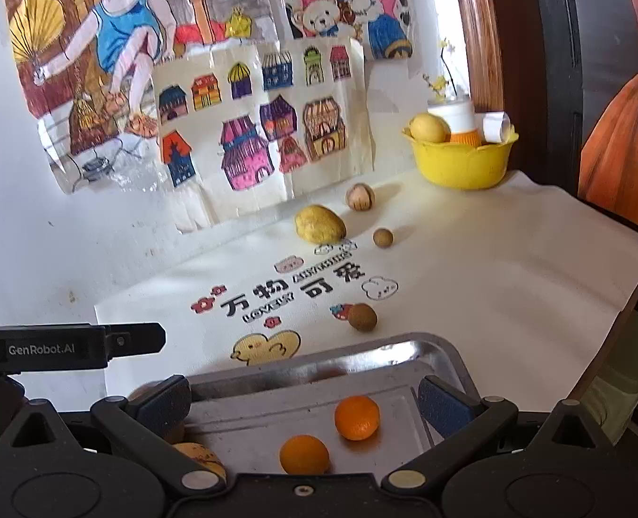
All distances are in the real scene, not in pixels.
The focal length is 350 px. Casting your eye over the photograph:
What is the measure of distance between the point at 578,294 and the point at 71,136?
2.158 feet

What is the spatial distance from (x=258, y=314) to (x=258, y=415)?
5.76 inches

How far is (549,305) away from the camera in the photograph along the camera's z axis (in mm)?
322

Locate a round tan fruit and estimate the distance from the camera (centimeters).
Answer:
(361,196), 55.9 centimeters

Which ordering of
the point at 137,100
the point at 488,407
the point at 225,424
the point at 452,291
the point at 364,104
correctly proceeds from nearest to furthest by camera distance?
1. the point at 488,407
2. the point at 225,424
3. the point at 452,291
4. the point at 137,100
5. the point at 364,104

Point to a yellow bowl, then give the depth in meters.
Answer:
[463, 160], 0.519 meters

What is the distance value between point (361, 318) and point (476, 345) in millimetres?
116

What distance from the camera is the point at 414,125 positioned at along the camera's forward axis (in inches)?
20.77

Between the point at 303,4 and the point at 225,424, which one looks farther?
the point at 303,4

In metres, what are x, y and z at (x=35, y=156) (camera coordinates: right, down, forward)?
(-0.379, -0.153, 0.351)

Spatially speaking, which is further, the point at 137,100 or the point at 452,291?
the point at 137,100

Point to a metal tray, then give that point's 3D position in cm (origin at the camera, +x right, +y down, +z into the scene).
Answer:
[436, 350], at (10.0, 7.5, 27.9)

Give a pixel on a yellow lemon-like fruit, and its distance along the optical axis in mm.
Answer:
[319,223], 475 mm

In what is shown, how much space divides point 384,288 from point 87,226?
1.375 ft

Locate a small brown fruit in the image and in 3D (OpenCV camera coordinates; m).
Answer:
[363, 317], at (0.044, 0.057, 0.340)

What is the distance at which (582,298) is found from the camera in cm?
31.4

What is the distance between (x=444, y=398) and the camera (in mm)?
102

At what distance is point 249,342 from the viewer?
36.1 cm

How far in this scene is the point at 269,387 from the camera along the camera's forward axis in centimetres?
28.8

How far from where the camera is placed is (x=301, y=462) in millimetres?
208

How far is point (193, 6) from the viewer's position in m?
0.382

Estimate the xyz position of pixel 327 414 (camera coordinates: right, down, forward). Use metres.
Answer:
(0.007, 0.122, 0.259)
